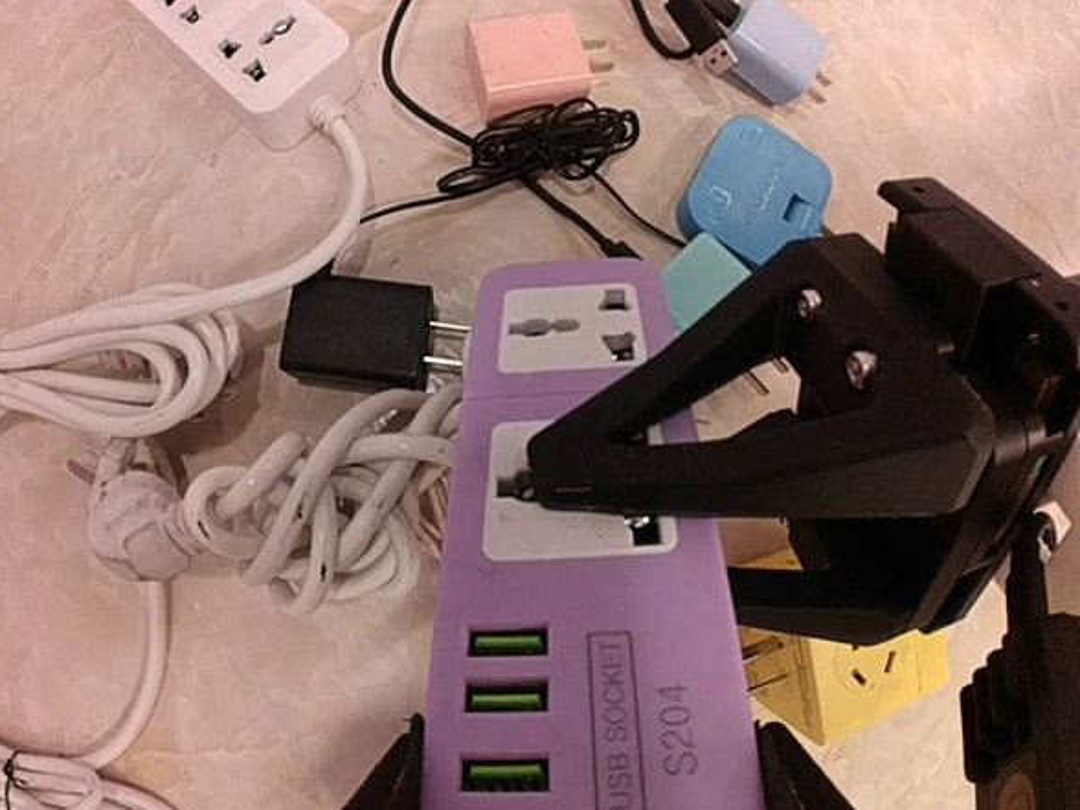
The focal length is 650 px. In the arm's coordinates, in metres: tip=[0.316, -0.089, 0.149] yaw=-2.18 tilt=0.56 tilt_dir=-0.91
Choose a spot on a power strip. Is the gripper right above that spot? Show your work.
Power strip: at (566, 630)
Where the gripper would land: (590, 759)
Error right in the picture ≈ -0.003 m
Error up in the picture ≈ 0.022 m
Picture right, in the arm's axes = (cos(yaw), sin(yaw)) = (cos(-2.18), sin(-2.18)) = (-0.572, -0.820)
Picture up, in the arm's axes = (-sin(yaw), cos(yaw)) = (0.820, -0.572)
Move = error right * picture right + error up * picture up = -0.003 * (-0.572, -0.820) + 0.022 * (0.820, -0.572) = (0.020, -0.010) m
Goal = tip + move = (0.316, -0.089) + (0.020, -0.010) = (0.336, -0.099) m
Distance to move = sqrt(0.020^2 + (-0.010)^2) = 0.022 m
Lined up (within 0.02 m)? 0.022 >= 0.02, so no
